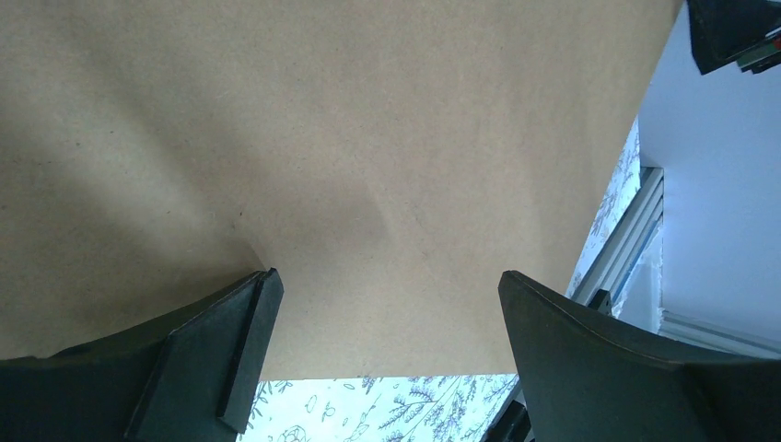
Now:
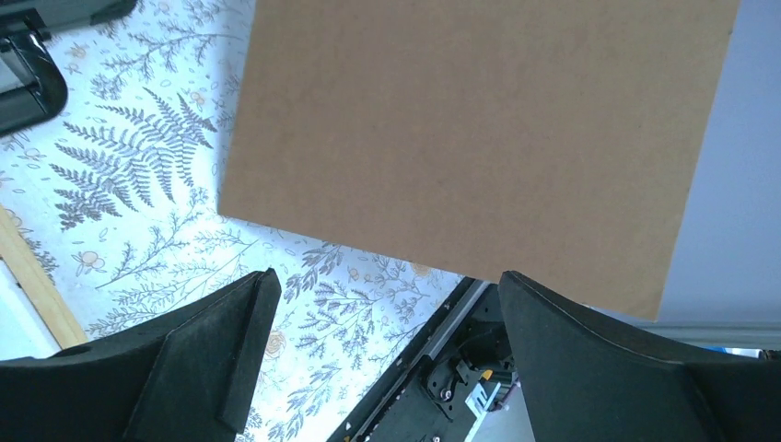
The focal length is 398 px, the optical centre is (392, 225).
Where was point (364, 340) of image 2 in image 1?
[461, 413]
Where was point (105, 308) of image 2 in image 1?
out of view
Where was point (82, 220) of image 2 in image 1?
out of view
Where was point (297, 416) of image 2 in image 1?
out of view
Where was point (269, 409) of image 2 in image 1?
out of view
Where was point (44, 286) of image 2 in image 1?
out of view
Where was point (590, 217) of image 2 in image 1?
out of view
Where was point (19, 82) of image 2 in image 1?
out of view
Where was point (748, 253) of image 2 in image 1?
out of view
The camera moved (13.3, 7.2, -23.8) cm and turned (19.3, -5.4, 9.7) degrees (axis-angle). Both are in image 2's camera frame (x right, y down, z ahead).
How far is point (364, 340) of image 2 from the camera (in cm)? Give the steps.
Same point in image 1: (461, 413)
Lens distortion: small
Without the rotation = (461, 413) rotated by (-19.3, 5.4, -9.7) degrees = (579, 602)
Disparity in y = 602 - 340 = 262 px
Pixels from centre = 602 - 225 = 377 px
Depth = (focal length * move down - pixels from centre * move ahead) / disparity = (398 * 7.2 - 377 * (-23.8)) / 262 = (2865.6 - (-8972.6)) / 262 = 11838.2 / 262 = 45.2 cm
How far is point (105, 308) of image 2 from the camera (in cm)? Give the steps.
Same point in image 1: out of view, so can't triangulate
Depth by eye: about 31.3 cm
